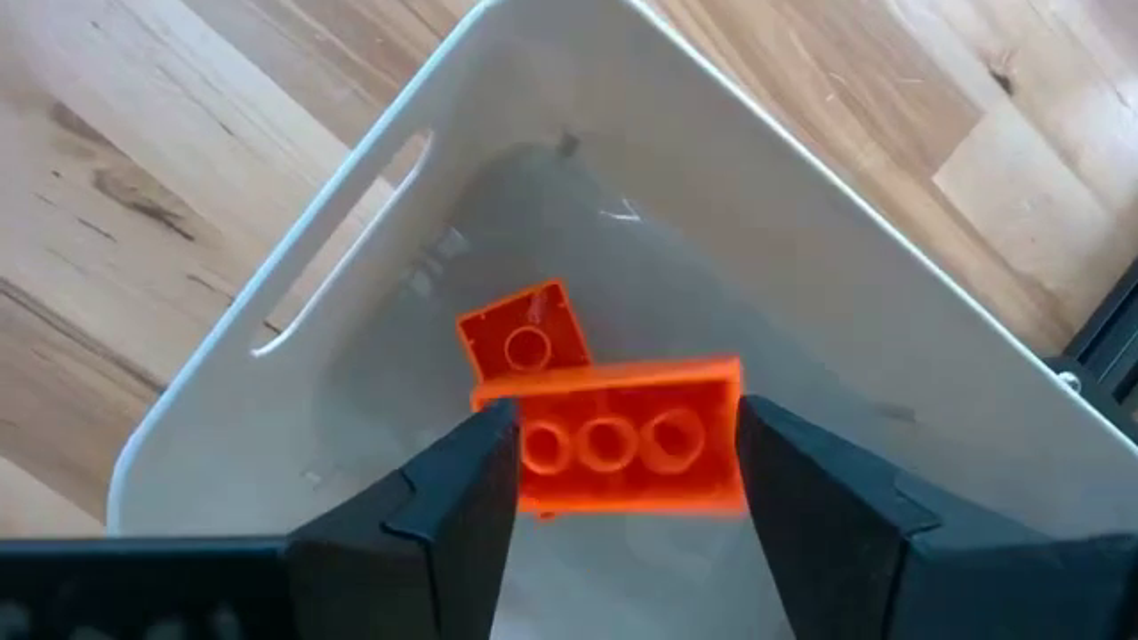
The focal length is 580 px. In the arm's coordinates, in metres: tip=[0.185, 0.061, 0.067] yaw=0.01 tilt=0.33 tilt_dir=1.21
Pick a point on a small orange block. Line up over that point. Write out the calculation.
Small orange block: pixel (520, 336)
Where the gripper would land: (620, 405)
Gap right in the image ≈ -0.021 m
Gap up in the image ≈ 0.011 m
Image right, in the arm's axes = (cos(yaw), sin(yaw)) = (cos(0.01), sin(0.01)) = (1.000, 0.010)
Image up, in the arm's axes = (-sin(yaw), cos(yaw)) = (-0.010, 1.000)
Move = gap right × image right + gap up × image up = -0.021 × (1.000, 0.010) + 0.011 × (-0.010, 1.000) = (-0.021, 0.011) m
Target = tip + move = (0.185, 0.061) + (-0.021, 0.011) = (0.164, 0.072) m
Distance to move = √((-0.021)² + 0.011²) = 0.024 m
Lined up to begin with (within 0.02 m)? 0.024 ≥ 0.02, so no
